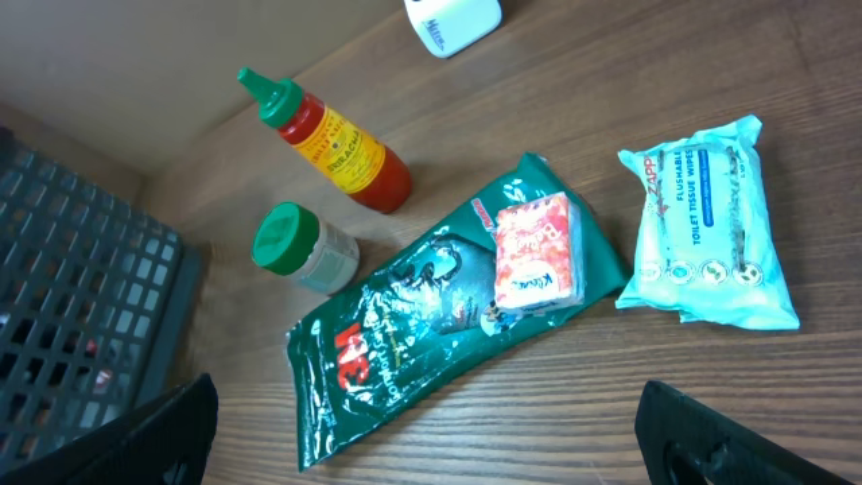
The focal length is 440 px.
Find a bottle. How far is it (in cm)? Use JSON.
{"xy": [364, 167], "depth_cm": 39.0}
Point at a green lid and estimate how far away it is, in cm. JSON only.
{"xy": [288, 233], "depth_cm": 38.1}
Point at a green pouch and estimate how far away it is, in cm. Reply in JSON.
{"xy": [411, 328], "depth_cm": 34.8}
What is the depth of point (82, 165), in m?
0.909
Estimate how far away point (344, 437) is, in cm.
33.5
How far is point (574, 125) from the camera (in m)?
0.358
